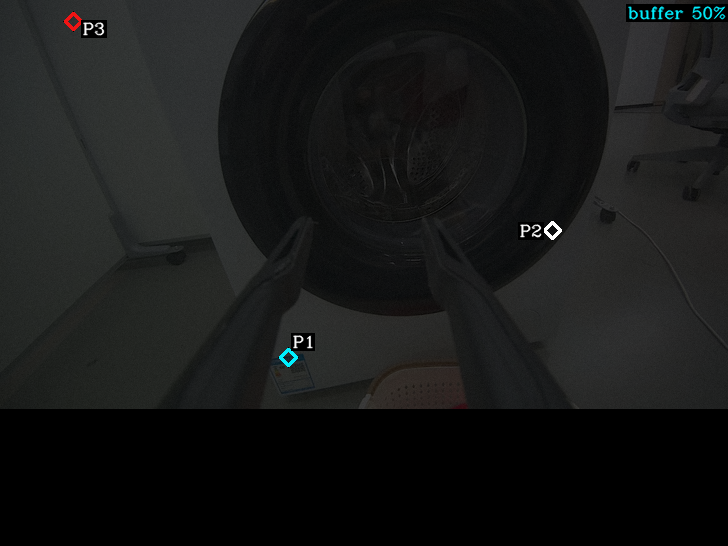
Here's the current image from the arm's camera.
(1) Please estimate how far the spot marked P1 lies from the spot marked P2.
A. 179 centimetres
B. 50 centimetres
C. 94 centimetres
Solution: B
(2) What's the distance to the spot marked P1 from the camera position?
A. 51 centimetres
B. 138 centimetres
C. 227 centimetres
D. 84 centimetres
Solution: A
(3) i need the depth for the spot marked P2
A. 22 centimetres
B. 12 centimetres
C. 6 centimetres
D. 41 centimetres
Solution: D
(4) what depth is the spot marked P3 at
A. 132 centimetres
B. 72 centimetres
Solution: B
